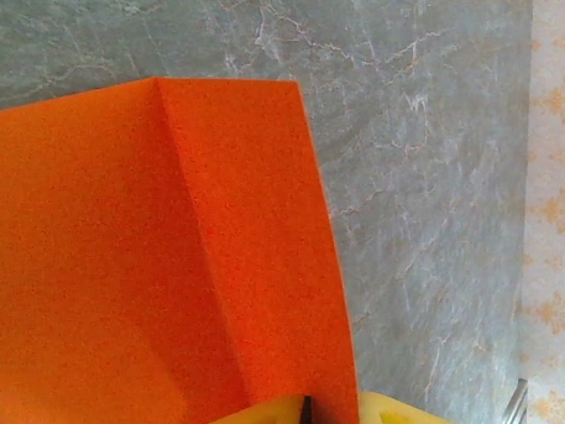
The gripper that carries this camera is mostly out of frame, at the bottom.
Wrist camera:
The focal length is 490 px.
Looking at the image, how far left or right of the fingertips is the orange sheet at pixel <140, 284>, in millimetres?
49 mm left

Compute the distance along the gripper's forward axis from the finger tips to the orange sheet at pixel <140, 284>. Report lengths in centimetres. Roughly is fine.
about 4 cm

